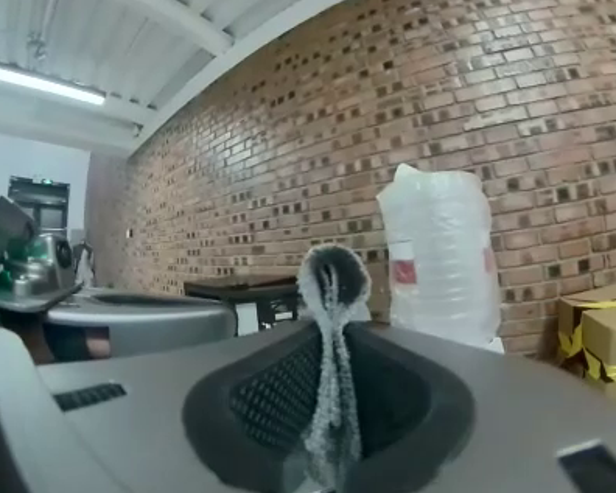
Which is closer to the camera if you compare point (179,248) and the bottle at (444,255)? The bottle at (444,255)
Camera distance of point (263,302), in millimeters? Roughly 780 mm
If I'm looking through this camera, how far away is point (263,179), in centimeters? Roughly 117.0 cm
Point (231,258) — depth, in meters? Roughly 1.340 m
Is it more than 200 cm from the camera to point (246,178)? Nope
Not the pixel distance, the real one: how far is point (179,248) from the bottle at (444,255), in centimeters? Roughly 176.5 cm
